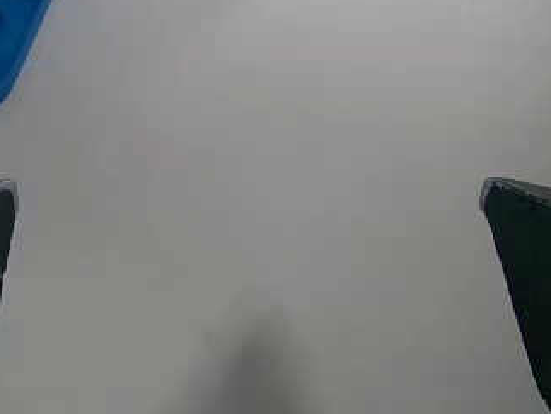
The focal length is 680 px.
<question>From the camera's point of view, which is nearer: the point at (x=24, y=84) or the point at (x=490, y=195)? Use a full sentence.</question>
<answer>Comparing how far the point at (x=24, y=84) and the point at (x=490, y=195) are from the camera, the nearer is the point at (x=490, y=195).</answer>
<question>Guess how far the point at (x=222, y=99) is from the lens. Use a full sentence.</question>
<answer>The depth of the point at (x=222, y=99) is 17.9cm.</answer>
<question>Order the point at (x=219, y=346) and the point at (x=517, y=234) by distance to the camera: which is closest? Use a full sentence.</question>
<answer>Between the point at (x=219, y=346) and the point at (x=517, y=234), the lens is nearest to the point at (x=517, y=234).</answer>
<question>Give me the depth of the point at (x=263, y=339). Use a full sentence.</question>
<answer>From where the picture was taken, the point at (x=263, y=339) is about 14.3cm away.</answer>
